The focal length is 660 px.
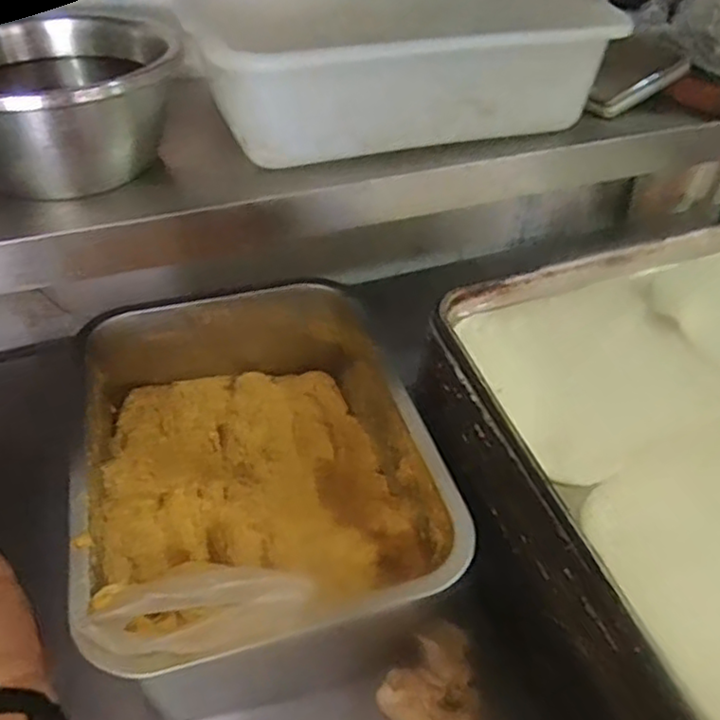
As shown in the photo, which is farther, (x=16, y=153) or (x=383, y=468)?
(x=383, y=468)

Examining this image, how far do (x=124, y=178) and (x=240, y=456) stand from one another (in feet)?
0.874

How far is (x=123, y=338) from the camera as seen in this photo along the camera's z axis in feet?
2.031

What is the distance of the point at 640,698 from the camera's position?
0.376 m

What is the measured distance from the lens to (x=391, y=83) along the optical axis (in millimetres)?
474

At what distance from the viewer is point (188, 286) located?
2.771 feet

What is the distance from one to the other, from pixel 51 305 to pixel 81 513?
1.365 feet

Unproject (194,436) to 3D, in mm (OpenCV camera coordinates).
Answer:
(-158, 73, 637)

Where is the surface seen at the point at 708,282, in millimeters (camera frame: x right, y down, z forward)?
(313, -70, 601)

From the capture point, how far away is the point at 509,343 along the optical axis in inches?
22.11

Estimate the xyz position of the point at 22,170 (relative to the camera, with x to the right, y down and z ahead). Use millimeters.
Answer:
(-248, -140, 481)

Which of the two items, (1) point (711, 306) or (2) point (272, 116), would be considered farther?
(1) point (711, 306)

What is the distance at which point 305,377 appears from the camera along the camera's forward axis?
68.8cm

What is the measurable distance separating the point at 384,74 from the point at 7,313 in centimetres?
57.2

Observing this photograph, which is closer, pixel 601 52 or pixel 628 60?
pixel 601 52

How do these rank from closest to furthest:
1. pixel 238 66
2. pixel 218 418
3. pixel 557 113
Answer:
pixel 238 66 → pixel 557 113 → pixel 218 418

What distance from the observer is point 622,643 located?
1.258 ft

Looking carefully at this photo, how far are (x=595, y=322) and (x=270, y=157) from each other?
12.25 inches

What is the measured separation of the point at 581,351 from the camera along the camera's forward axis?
22.11 inches

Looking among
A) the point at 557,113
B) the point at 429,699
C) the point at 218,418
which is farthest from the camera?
the point at 218,418

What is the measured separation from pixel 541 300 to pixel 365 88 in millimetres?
255

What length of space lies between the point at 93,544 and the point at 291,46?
19.65 inches

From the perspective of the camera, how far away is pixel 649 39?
25.85 inches
